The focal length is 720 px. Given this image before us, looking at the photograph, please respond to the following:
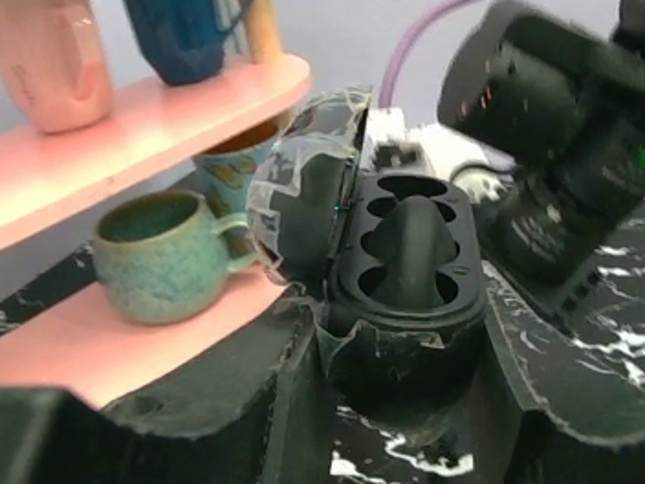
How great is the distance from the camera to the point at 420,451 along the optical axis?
49.0 cm

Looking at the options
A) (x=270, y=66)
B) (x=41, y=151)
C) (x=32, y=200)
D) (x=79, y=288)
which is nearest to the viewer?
(x=32, y=200)

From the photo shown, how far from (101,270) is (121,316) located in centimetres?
5.8

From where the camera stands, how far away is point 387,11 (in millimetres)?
829

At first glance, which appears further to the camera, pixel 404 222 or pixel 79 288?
pixel 79 288

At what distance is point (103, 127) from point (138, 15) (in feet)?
0.355

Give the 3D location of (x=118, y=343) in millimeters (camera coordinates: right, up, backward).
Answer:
(-165, -82, -619)

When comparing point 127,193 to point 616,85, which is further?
point 127,193

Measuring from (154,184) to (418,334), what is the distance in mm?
712

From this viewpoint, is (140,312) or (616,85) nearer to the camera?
(616,85)

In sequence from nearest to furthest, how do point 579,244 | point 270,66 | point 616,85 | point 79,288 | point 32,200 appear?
point 616,85 < point 579,244 < point 32,200 < point 270,66 < point 79,288

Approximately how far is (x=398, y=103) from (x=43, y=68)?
1.492 ft

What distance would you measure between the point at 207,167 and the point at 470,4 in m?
0.360

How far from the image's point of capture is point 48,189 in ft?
1.623

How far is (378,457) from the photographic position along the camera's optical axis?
49.5 cm

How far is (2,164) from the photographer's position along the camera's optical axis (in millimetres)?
554

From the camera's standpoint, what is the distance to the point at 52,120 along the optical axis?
581 millimetres

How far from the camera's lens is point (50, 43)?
53.7 cm

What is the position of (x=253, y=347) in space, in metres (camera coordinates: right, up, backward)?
(-0.009, -0.014, -0.097)

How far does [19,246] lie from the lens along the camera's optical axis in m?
0.793

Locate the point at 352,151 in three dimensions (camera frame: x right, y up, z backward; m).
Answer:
(0.005, 0.014, -0.111)

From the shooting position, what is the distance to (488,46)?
314mm

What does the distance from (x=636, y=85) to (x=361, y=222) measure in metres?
0.238
